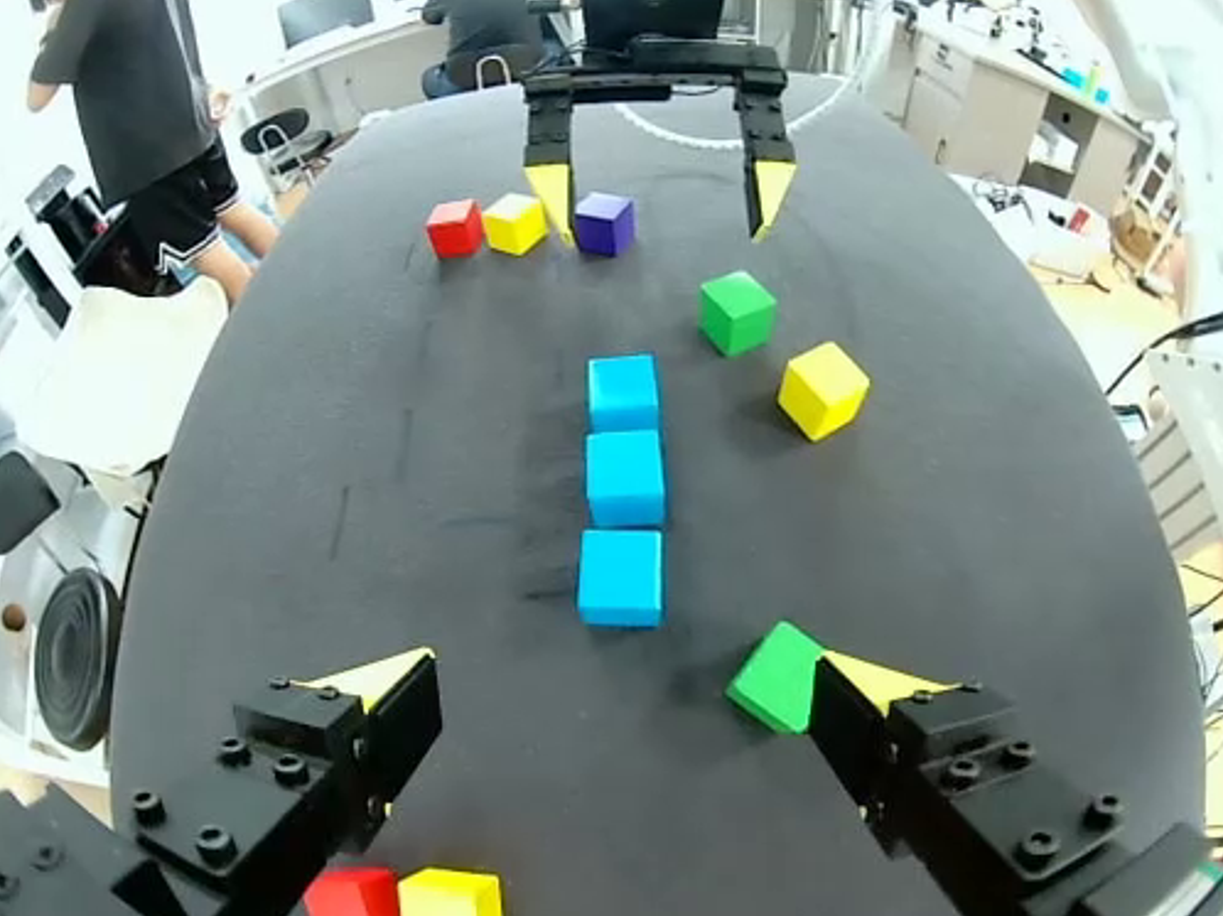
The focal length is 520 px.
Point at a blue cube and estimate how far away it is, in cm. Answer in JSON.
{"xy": [625, 563], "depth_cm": 18.8}
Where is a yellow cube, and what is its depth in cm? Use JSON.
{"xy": [826, 386], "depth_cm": 22.1}
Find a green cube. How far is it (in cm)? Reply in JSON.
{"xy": [737, 305], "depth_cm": 25.1}
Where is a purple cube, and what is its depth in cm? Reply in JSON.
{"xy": [607, 219], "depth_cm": 29.8}
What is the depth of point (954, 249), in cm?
32.5
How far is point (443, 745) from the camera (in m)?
0.18
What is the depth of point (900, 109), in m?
1.54
